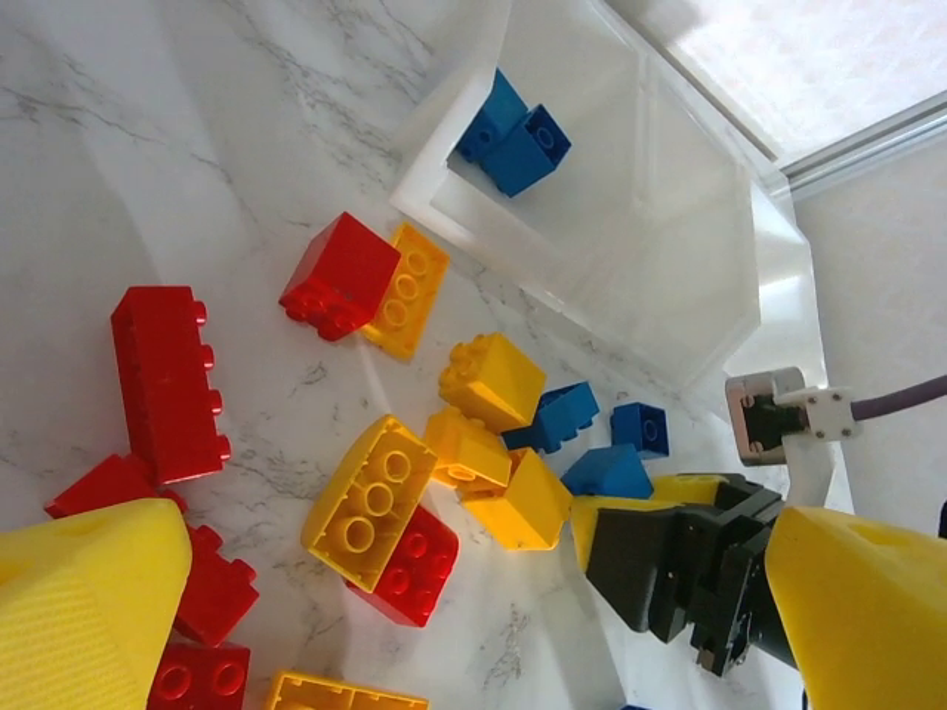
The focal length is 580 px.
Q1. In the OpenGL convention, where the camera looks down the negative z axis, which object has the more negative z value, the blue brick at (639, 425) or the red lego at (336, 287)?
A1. the blue brick

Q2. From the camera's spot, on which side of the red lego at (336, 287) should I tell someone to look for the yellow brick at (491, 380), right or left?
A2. right

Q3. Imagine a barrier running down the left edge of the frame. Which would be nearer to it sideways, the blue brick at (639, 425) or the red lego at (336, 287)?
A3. the red lego

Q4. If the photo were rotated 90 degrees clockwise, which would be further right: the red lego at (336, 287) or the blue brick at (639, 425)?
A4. the red lego

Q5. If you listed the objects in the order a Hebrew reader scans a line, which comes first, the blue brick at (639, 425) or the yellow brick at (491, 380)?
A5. the blue brick

